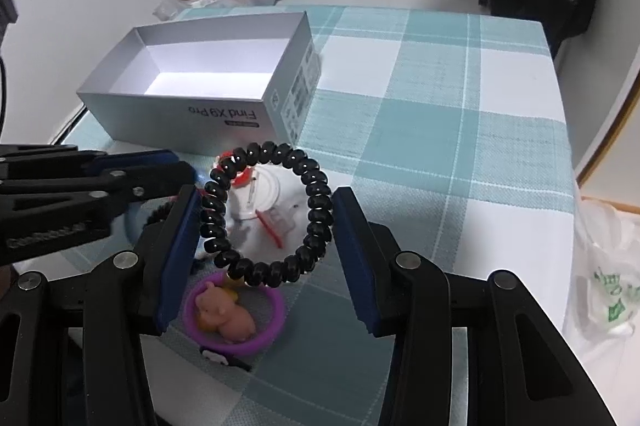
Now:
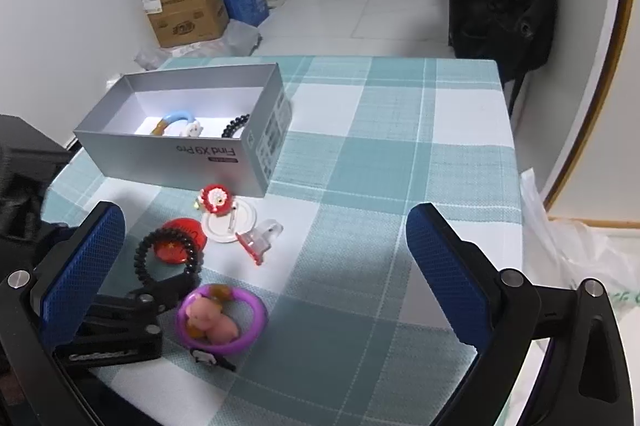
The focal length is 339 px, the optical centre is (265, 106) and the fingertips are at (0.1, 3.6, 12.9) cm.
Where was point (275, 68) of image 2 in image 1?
[303, 17]
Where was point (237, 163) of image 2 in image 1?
[258, 128]
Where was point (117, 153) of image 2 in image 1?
[126, 115]
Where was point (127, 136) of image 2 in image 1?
[136, 97]
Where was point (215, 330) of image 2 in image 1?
[229, 325]
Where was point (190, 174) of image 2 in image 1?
[205, 140]
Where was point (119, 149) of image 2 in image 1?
[127, 111]
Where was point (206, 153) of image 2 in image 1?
[222, 116]
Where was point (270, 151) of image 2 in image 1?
[297, 112]
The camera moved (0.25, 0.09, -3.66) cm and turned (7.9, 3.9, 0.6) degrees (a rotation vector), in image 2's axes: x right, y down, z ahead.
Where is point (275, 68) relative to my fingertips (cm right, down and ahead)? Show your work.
Same point in image 1: (303, 17)
Lens distortion: small
With the camera's turn undone = (303, 17) rotated by (-7.9, -3.9, -0.6) degrees = (278, 66)
Parallax in x = 278 − 275 = 3 px, too small to triangulate
Estimated depth ≈ 28.4 cm
Right of the camera = (x − centre x) × depth ÷ focal length = (275 − 265) × 28.4 ÷ 339 = 0.8 cm
Down from the camera = (y − centre y) × depth ÷ focal length = (68 − 106) × 28.4 ÷ 339 = -3.2 cm
Offset = (right, down, depth) − fingertips = (0.8, -3.2, 28.4) − (0.1, 3.6, 12.9) = (0.7, -6.8, 15.5) cm
Would closing now pinch that exact spot? no
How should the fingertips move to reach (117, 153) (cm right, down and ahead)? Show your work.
Same point in image 1: (126, 115)
Lens distortion: too large to triangulate
Estimated depth ≈ 27.8 cm
Right of the camera ≈ -13.1 cm
Down from the camera ≈ 4.1 cm
Offset = (right, down, depth) − fingertips = (-13.1, 4.1, 27.8) − (0.1, 3.6, 12.9) = (-13.2, 0.5, 14.9) cm
Would closing now pinch that exact spot? no
